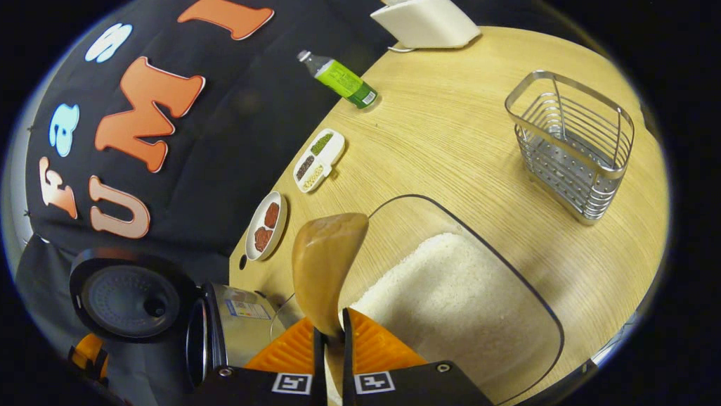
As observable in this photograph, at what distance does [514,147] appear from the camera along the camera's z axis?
0.666 feet

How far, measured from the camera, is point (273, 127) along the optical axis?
1.991ft

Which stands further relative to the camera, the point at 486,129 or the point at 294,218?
the point at 294,218

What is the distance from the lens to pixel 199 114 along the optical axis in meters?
0.476

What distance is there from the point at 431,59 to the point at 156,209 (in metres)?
0.943

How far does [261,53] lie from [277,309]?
0.738m

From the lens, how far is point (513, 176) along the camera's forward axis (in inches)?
7.67

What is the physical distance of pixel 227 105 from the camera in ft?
1.660

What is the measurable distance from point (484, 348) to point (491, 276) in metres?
0.076

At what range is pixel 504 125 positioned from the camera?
0.220m

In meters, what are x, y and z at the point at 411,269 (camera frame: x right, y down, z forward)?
(0.058, 0.081, 0.234)

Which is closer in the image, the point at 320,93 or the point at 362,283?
the point at 362,283

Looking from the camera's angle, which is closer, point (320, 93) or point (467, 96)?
point (467, 96)

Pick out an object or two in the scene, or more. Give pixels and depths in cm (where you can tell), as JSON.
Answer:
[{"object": "open cooker", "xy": [216, 328], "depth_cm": 17.7}, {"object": "wooden spoon", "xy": [329, 264]}, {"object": "green bottle", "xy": [343, 80], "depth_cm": 38.5}, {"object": "small round plate", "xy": [267, 226], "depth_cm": 55.5}, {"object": "wire chopstick holder", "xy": [571, 141]}, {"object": "white toaster", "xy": [427, 20]}]

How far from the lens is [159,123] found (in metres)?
0.413

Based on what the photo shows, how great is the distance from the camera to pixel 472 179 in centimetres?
23.1

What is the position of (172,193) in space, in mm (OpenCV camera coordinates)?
(-605, -44, 541)

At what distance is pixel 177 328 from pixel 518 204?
0.565 meters
